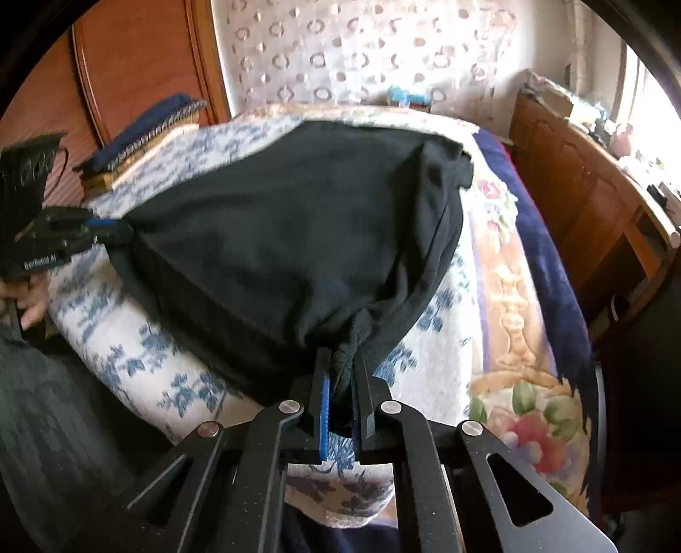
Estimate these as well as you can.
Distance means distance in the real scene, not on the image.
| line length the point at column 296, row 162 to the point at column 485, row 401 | 51.5 cm |
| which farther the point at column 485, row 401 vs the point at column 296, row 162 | the point at column 485, row 401 |
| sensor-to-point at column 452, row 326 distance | 18.6 cm |
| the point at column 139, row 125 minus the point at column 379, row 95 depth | -129.9 cm |
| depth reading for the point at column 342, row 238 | 19.6 cm |
